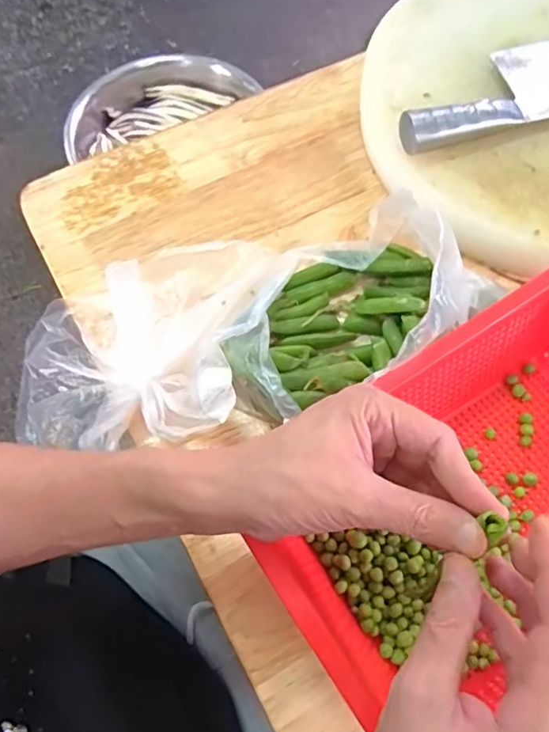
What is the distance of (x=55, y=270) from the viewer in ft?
1.619

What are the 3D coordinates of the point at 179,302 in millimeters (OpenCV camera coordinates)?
(-71, -48, 445)

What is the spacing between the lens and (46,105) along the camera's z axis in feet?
5.368

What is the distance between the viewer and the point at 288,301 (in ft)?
1.504

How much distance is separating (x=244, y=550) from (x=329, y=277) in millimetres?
232

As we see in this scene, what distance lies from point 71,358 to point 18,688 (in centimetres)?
22.3

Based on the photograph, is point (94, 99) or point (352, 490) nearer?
point (352, 490)

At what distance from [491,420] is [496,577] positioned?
7.07 inches

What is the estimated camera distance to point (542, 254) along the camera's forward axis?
43.6cm

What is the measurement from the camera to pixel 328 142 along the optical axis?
21.26 inches

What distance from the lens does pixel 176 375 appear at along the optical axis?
0.416 m

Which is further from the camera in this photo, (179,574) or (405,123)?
(179,574)

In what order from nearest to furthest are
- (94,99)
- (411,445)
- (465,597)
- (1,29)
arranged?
(465,597) < (411,445) < (94,99) < (1,29)

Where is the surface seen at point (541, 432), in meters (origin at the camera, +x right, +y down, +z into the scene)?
(0.211, 0.053, 0.404)

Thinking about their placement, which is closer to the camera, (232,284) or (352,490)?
(352,490)

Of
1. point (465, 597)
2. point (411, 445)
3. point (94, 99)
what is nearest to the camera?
point (465, 597)

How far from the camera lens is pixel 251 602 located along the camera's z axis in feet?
1.218

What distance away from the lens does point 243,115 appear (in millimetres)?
560

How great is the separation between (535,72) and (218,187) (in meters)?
0.312

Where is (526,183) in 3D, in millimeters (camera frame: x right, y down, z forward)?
(218, -155, 458)

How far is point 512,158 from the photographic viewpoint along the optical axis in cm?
46.9

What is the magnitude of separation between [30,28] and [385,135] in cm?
172.5

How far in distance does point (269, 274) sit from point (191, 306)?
0.216 ft
